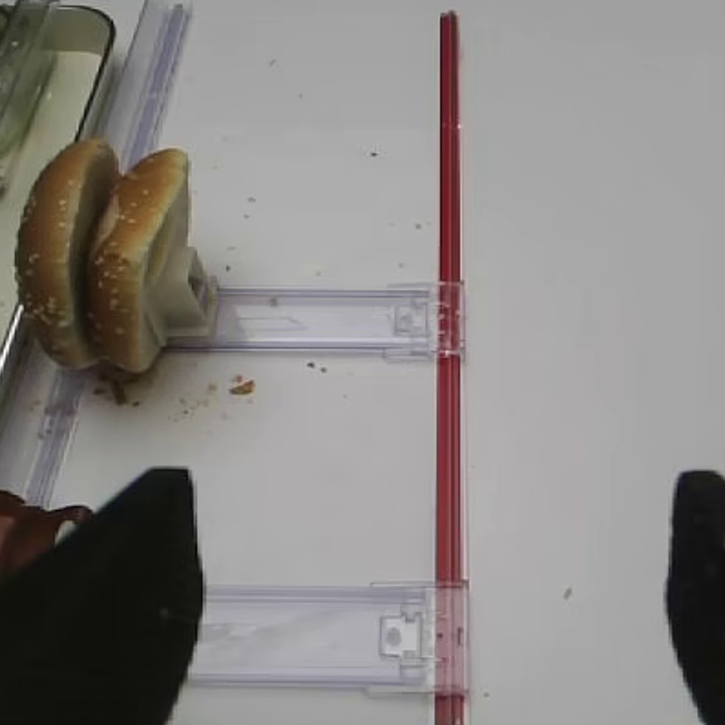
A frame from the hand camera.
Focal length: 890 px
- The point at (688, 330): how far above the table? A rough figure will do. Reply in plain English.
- The point at (688, 330) is 0 cm above the table.
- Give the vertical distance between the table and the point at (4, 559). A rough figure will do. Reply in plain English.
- Measured up from the table, the point at (4, 559) is at 6 cm.
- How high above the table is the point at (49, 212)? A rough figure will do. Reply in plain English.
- Relative to the table, the height of the point at (49, 212) is 9 cm.
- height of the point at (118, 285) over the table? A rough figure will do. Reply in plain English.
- Measured up from the table, the point at (118, 285) is at 7 cm.
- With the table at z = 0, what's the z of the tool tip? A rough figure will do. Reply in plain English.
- To bring its tips level with the table, the hand must descend 22 cm.
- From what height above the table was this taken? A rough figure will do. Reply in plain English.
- The lens's height over the table is 34 cm.
